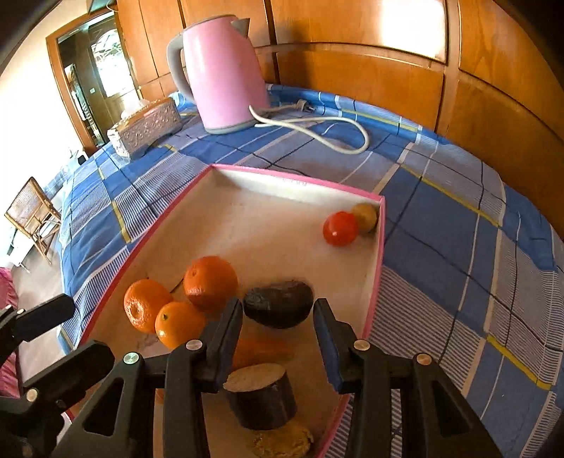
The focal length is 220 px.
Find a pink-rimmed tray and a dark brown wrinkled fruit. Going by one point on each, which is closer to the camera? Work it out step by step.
Pink-rimmed tray: at (261, 220), depth ≈ 20.7 cm
Dark brown wrinkled fruit: at (281, 305), depth ≈ 11.4 cm
Compare the depths: 11.4 < 20.7
Closer to the camera: dark brown wrinkled fruit
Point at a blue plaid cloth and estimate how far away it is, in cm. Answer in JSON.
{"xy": [445, 290], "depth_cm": 14.8}
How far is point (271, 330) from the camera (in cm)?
14.5
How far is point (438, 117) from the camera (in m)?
0.259
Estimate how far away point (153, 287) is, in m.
0.136
